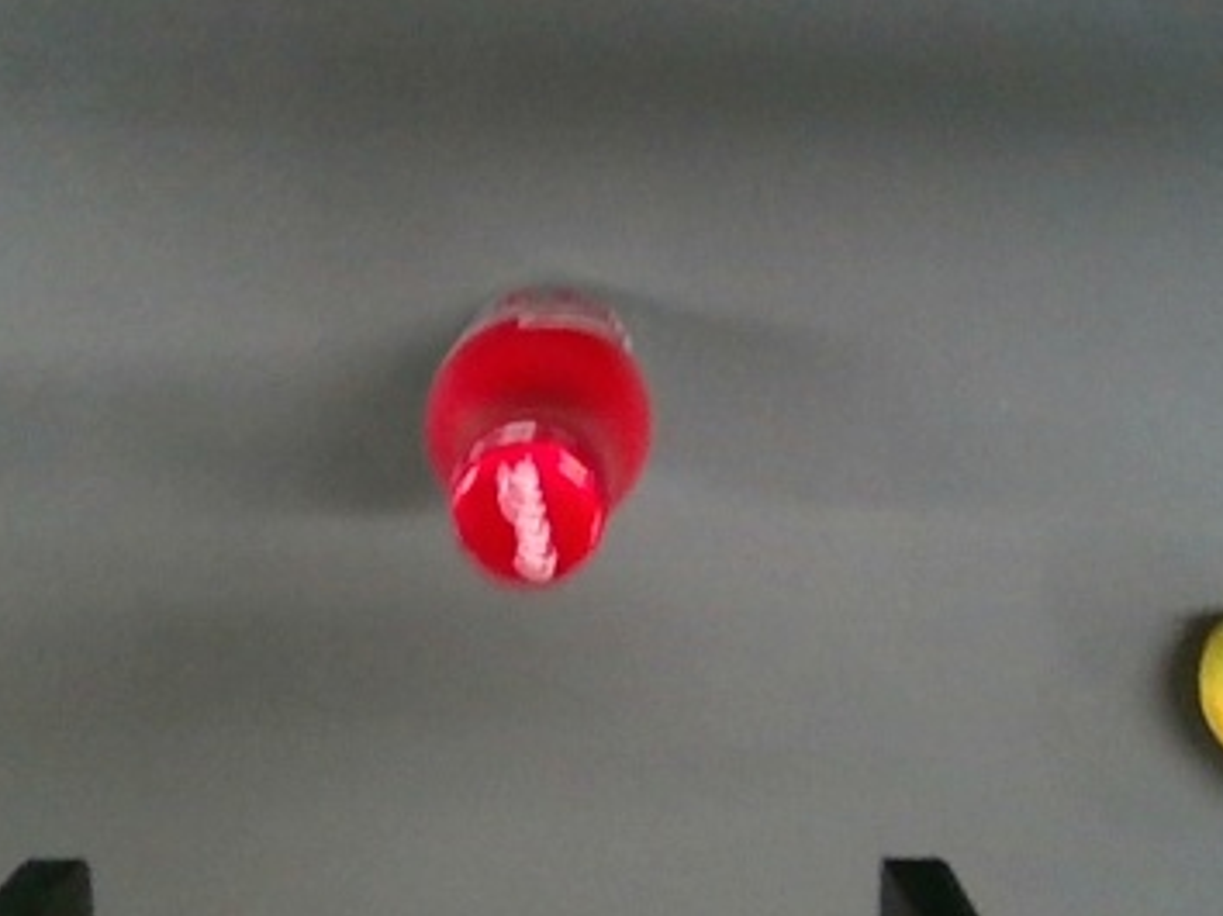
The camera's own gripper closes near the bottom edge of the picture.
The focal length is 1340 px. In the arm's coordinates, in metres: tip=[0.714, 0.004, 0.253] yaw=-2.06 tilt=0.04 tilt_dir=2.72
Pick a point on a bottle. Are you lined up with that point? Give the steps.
Bottle: at (540, 437)
Where the gripper would land: (524, 465)
Error right in the image ≈ 0.008 m
Error up in the image ≈ 0.038 m
Image right, in the arm's axes = (cos(yaw), sin(yaw)) = (cos(-2.06), sin(-2.06)) = (-0.470, -0.883)
Image up, in the arm's axes = (-sin(yaw), cos(yaw)) = (0.883, -0.470)
Move = error right * image right + error up * image up = 0.008 * (-0.470, -0.883) + 0.038 * (0.883, -0.470) = (0.030, -0.025) m
New position = tip + move = (0.714, 0.004) + (0.030, -0.025) = (0.744, -0.021) m
Length of the move = sqrt(0.030^2 + (-0.025)^2) = 0.039 m
Lined up (within 0.02 m)? 0.039 >= 0.02, so no
